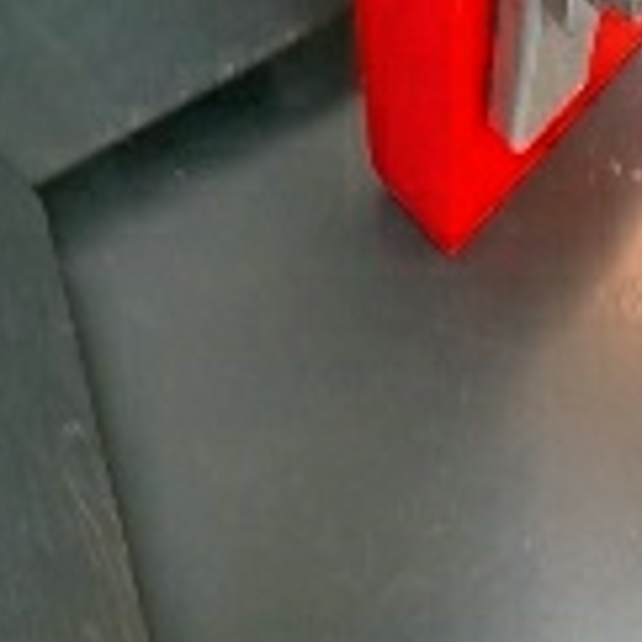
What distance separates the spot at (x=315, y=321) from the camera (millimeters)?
Somewhere near 164 millimeters.
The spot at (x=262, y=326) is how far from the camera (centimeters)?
It's roughly 16.5 centimeters from the lens.
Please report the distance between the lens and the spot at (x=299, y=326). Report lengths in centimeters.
About 16.4 centimeters from the camera.
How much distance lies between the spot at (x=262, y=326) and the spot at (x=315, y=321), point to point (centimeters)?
roughly 1.0 centimeters
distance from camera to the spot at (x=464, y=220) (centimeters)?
About 15.5 centimeters from the camera.
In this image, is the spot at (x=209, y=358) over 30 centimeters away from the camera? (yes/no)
No.
